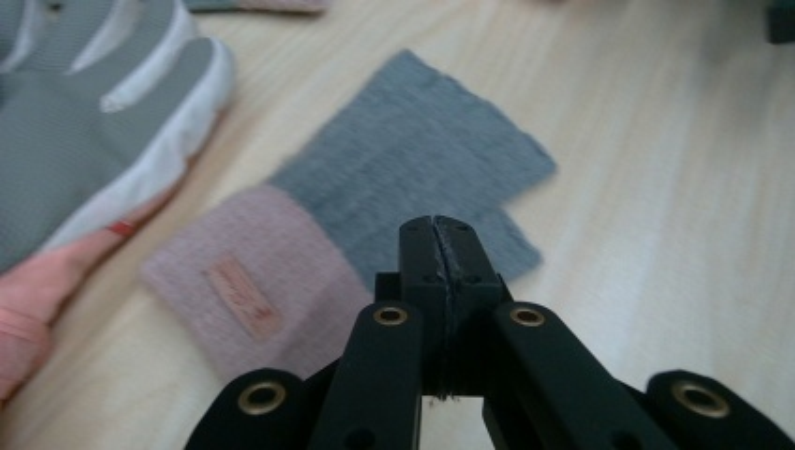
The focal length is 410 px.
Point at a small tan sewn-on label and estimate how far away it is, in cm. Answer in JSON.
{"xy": [257, 315], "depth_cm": 14.5}
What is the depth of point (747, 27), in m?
0.235
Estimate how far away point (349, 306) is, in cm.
14.4
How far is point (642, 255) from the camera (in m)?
0.167
